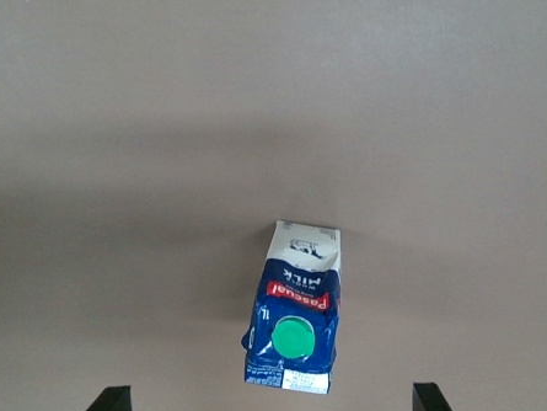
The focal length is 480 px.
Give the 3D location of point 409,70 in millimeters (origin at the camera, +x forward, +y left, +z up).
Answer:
(506, -147, 145)

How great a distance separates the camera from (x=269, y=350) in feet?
1.256

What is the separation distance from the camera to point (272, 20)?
0.505 m

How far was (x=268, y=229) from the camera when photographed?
0.567 m

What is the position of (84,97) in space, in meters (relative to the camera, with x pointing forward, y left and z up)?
(0.544, 0.209, 0.119)

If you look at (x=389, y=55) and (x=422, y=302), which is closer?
(x=389, y=55)

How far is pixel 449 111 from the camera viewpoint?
513 mm

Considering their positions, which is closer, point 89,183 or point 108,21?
point 108,21

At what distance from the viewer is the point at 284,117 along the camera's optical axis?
53.1cm

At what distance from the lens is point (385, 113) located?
1.707 feet

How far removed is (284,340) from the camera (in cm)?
37.4

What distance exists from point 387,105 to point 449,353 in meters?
0.324

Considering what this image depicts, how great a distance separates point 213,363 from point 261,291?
10.45 inches

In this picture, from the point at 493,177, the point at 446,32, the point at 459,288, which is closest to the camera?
the point at 446,32

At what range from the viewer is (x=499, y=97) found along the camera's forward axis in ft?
1.658

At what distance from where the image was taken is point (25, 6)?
1.719 feet

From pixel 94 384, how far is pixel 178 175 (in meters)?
0.315

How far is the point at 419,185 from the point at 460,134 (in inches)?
2.80

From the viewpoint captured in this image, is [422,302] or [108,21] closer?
[108,21]

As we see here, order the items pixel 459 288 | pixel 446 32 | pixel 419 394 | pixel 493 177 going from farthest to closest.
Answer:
pixel 459 288, pixel 493 177, pixel 446 32, pixel 419 394

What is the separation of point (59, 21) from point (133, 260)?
277mm

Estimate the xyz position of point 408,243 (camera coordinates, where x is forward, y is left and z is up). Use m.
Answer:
(0.557, -0.161, -0.045)

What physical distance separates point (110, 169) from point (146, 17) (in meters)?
0.173
